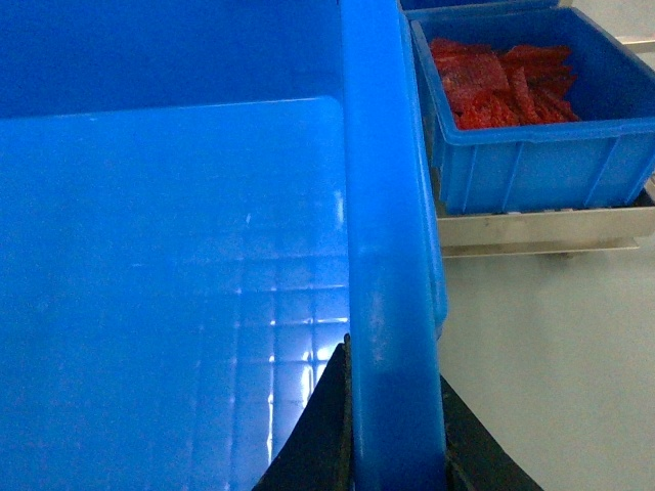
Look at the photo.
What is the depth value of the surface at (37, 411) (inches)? approximately 9.2 inches
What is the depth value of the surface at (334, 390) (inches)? approximately 3.0 inches
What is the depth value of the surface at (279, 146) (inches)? approximately 11.5 inches
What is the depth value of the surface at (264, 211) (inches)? approximately 10.8 inches
